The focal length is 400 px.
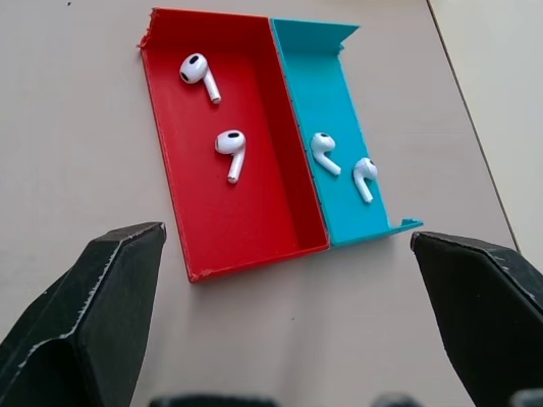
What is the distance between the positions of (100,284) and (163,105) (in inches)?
7.40

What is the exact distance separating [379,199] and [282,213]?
0.08 meters

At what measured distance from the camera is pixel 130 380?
75mm

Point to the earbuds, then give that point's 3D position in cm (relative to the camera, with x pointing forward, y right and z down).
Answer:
[231,143], at (23.4, -2.3, -3.5)

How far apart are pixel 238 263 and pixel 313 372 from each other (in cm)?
7.5

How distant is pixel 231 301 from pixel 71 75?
15.3 centimetres

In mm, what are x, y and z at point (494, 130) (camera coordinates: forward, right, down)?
(372, 206, -68)

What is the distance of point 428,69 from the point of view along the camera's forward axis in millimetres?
358

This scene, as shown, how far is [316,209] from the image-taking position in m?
0.23

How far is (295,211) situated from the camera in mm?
245

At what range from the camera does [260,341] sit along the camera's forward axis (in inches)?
8.58

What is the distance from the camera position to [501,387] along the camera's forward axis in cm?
7.1

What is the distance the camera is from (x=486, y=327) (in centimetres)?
7.4

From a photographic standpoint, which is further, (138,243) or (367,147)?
(367,147)

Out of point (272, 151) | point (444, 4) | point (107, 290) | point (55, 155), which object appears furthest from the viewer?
point (444, 4)

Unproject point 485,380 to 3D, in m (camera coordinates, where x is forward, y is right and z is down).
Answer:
(0.076, 0.041, 0.034)

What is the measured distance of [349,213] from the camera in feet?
0.89

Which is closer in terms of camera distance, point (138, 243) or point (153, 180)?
point (138, 243)
